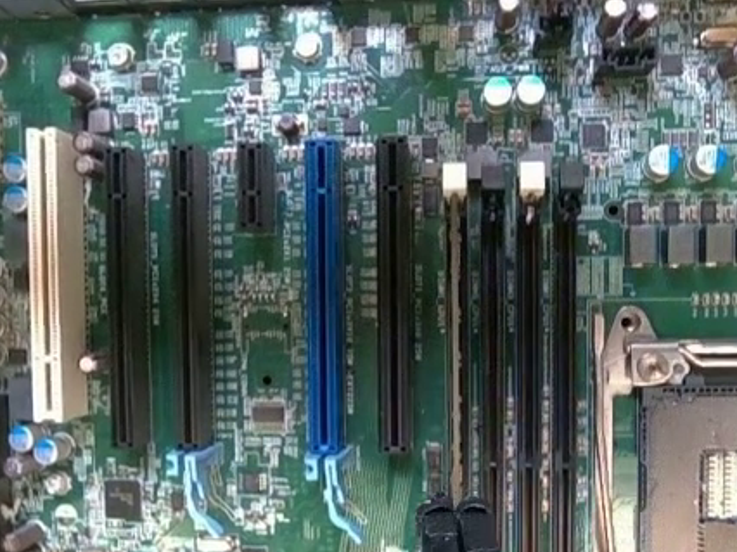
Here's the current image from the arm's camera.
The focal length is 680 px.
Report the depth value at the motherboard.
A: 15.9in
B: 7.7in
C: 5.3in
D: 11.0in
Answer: B: 7.7in
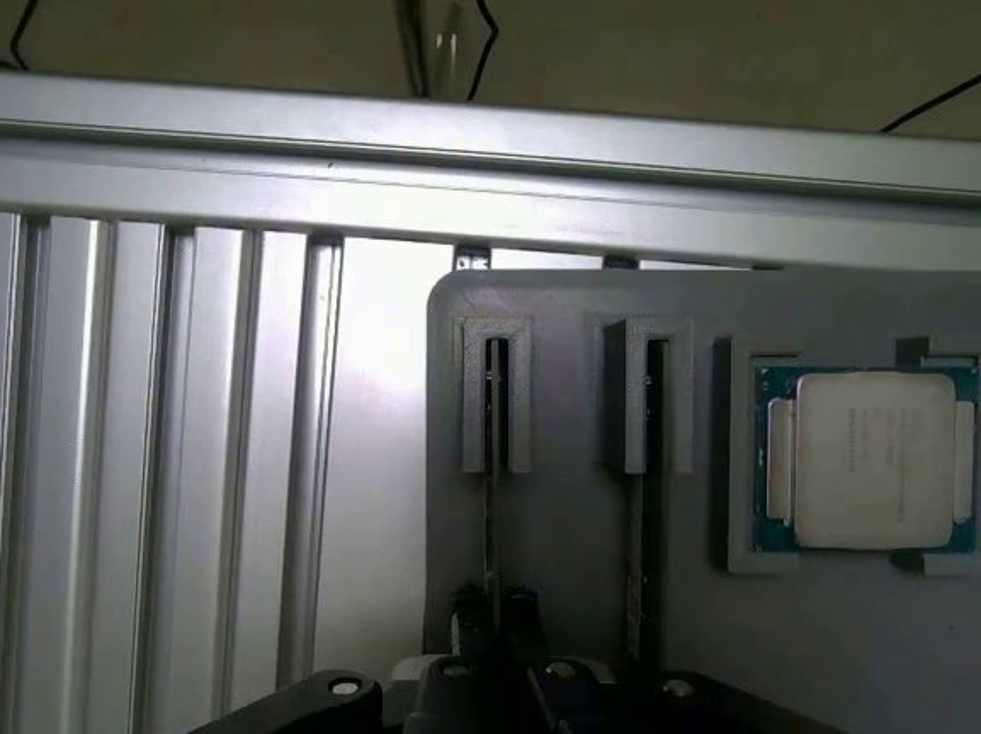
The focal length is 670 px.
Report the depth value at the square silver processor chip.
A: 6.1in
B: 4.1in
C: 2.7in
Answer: A: 6.1in
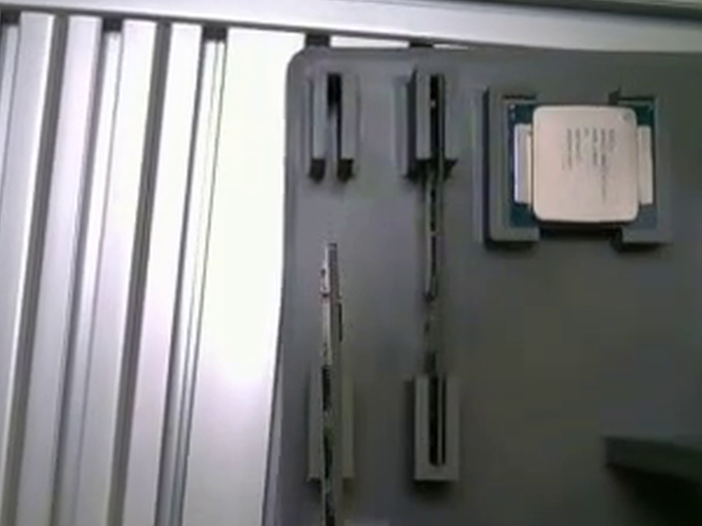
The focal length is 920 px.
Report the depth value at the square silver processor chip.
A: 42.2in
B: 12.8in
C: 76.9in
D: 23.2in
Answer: B: 12.8in
